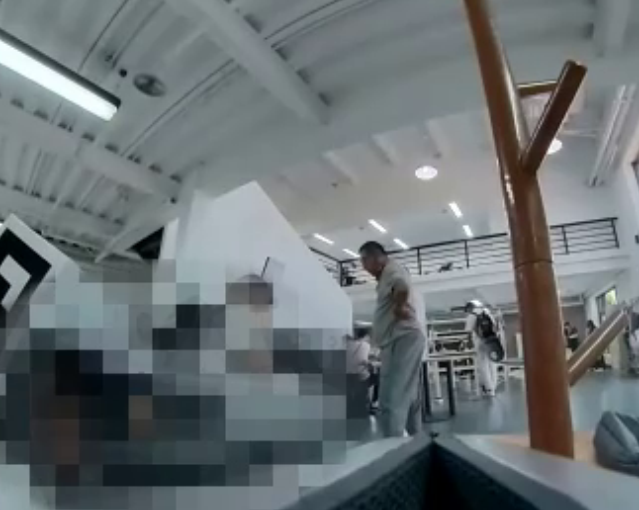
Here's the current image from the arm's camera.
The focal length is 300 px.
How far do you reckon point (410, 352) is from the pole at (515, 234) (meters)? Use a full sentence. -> Point (410, 352) and the pole at (515, 234) sit about 1.96 m from each other.
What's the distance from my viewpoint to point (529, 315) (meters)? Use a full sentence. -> The camera sees point (529, 315) at a depth of 0.17 m.
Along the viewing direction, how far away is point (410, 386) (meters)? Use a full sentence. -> From where the picture was taken, point (410, 386) is about 1.92 m away.
